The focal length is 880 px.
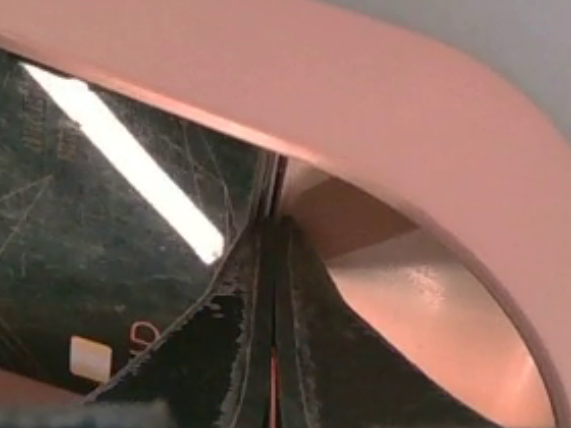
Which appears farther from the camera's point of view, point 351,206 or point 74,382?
point 74,382

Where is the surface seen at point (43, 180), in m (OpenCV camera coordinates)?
(-0.043, -0.006, 0.156)

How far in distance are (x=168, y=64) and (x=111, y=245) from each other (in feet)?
0.202

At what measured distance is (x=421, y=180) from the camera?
0.321 ft

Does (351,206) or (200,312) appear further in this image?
(351,206)

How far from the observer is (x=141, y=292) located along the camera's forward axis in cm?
16.4

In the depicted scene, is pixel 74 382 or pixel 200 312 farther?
pixel 74 382

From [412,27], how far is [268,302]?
4.9 centimetres

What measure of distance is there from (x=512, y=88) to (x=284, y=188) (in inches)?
1.67

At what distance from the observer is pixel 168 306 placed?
0.163m

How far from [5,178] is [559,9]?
0.323 ft

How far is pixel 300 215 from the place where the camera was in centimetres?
15.0

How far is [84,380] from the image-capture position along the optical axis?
17.9 cm

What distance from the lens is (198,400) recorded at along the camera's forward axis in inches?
3.09

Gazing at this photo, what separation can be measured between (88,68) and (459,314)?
0.252ft

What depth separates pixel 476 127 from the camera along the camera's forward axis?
11.2cm

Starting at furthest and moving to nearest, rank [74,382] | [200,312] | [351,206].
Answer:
[74,382] → [351,206] → [200,312]

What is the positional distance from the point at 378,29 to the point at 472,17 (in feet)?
0.045

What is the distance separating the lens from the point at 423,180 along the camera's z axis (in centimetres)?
9.8

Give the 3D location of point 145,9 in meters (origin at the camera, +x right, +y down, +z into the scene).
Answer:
(-0.019, -0.027, 0.116)

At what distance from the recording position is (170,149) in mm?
145

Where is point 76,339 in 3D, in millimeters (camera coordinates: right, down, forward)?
(-41, 24, 174)

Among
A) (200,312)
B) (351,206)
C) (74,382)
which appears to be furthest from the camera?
(74,382)
